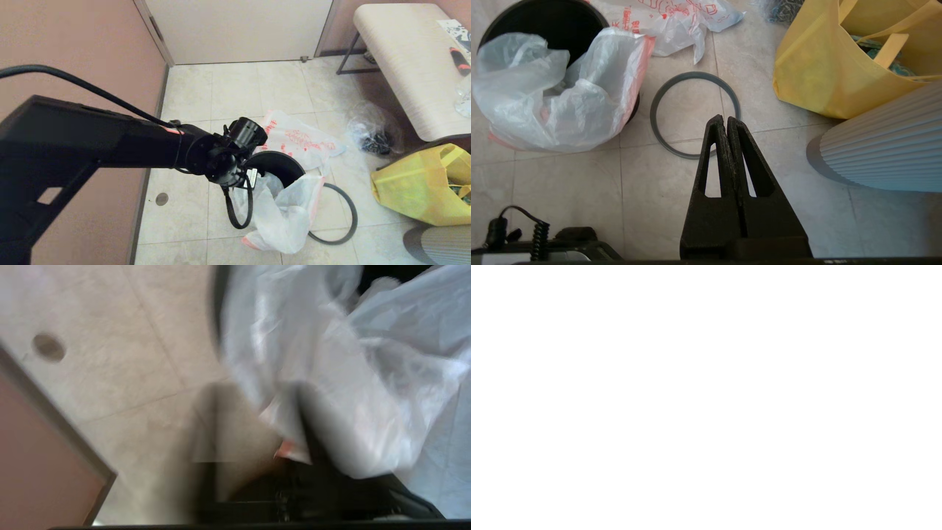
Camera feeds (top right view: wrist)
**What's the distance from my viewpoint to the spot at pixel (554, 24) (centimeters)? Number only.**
50.4

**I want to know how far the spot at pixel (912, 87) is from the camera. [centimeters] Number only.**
35.3

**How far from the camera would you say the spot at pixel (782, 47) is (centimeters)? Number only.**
60.9

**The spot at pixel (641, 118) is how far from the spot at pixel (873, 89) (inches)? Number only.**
22.0

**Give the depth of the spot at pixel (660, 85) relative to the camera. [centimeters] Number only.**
70.3

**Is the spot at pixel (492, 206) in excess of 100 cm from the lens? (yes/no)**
No.

